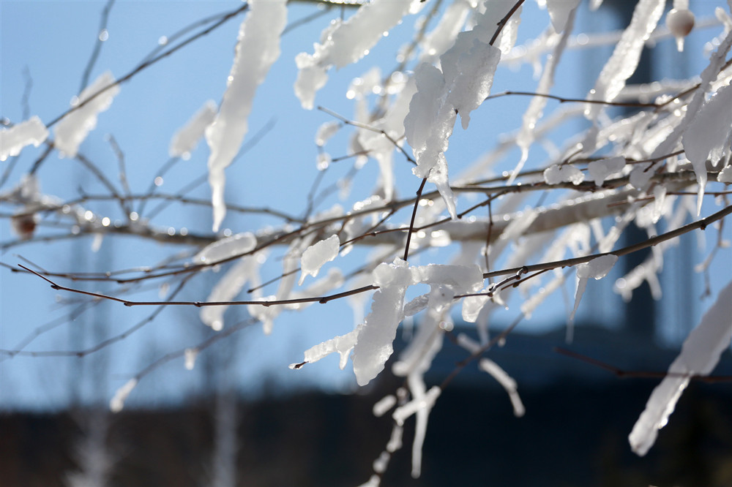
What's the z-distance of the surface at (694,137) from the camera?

Maybe 13.0 in.

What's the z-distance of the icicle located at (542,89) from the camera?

Maybe 19.7 in.

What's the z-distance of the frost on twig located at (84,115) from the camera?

Maybe 22.0 in.

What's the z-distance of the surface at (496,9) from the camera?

Maybe 14.0 in.

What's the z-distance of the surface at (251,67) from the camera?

Maybe 17.3 in.

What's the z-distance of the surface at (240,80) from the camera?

Maybe 17.3 in.

